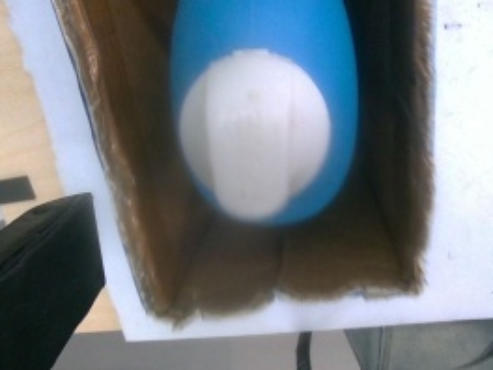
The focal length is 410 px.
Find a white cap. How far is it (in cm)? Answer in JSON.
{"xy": [253, 135], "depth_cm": 10.4}
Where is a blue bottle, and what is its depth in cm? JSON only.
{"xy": [264, 92], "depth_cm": 10.1}
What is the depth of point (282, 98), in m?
0.10
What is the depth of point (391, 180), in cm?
13.7
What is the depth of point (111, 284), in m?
0.34
